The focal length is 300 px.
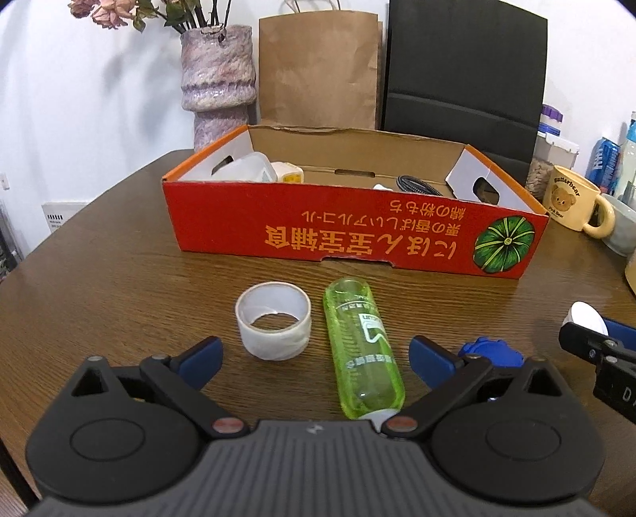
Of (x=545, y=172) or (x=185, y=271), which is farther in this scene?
(x=545, y=172)

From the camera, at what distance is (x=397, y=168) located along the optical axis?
1.336ft

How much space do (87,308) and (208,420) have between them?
0.697ft

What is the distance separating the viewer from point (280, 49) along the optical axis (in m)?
0.401

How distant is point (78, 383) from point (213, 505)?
2.54 inches

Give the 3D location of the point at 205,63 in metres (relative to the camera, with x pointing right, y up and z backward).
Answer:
(-0.174, 0.316, -0.360)

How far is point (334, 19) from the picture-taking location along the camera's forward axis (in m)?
0.352

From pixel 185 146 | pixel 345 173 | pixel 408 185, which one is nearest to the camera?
pixel 408 185

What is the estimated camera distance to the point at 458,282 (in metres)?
0.231

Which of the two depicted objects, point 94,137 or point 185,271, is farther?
point 94,137

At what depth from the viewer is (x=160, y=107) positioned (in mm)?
533

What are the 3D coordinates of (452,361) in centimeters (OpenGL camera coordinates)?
(5.0, -3.5, -9.7)

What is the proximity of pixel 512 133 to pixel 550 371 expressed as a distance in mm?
435

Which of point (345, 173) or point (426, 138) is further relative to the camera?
point (345, 173)

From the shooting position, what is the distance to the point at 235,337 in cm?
18.3

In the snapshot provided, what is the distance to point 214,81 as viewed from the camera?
0.381 metres

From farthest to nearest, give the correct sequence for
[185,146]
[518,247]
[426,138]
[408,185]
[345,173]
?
[185,146] → [345,173] → [426,138] → [408,185] → [518,247]

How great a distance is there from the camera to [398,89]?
0.362 meters

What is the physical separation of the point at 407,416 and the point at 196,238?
0.748ft

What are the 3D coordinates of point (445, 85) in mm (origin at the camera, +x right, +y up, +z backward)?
(187, 261, -344)

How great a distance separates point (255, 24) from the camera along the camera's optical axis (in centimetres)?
40.9

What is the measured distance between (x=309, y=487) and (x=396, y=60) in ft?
1.504

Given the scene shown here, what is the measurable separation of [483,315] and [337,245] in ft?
0.422
